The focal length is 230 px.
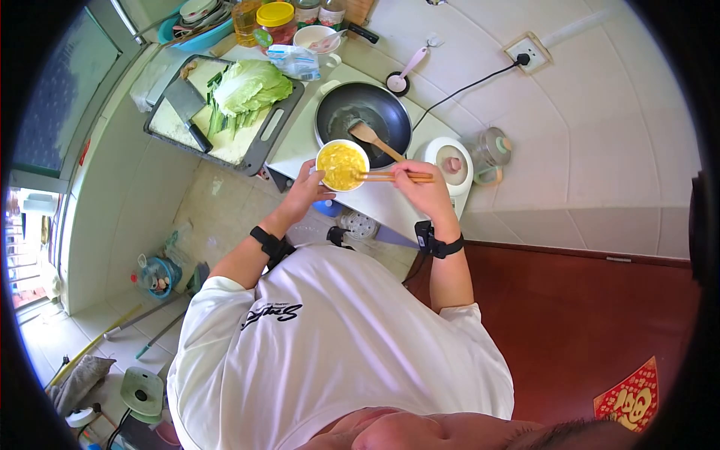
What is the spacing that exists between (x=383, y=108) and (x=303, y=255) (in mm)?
503

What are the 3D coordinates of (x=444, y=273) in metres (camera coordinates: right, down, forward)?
(0.169, 0.084, 0.413)

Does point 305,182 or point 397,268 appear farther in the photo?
point 397,268

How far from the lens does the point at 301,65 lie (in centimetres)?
43.7

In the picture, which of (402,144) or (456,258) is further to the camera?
(402,144)

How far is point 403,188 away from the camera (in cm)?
38.8

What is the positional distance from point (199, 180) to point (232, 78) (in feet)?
3.320

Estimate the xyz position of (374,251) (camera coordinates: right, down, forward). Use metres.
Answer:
(0.115, 0.141, 1.439)

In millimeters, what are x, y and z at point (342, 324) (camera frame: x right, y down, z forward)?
(-16, 113, 257)

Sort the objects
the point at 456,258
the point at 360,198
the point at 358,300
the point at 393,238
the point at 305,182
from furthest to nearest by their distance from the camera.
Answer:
the point at 393,238 > the point at 360,198 > the point at 305,182 > the point at 456,258 > the point at 358,300

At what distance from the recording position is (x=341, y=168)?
50.4cm

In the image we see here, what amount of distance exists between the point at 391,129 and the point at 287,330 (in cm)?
61.8

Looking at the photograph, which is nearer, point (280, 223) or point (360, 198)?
point (280, 223)

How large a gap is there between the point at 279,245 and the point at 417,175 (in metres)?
0.295

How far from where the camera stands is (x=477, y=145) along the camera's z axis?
656 millimetres

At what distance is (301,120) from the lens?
2.122 feet

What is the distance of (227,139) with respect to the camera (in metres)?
0.466

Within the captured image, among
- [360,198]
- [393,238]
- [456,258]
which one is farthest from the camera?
[393,238]

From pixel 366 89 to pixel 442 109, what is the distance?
11.58 inches

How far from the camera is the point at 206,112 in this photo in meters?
0.441

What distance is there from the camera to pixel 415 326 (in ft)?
0.895

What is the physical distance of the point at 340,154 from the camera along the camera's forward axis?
1.639 ft

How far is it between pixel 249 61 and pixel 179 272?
1.264 metres
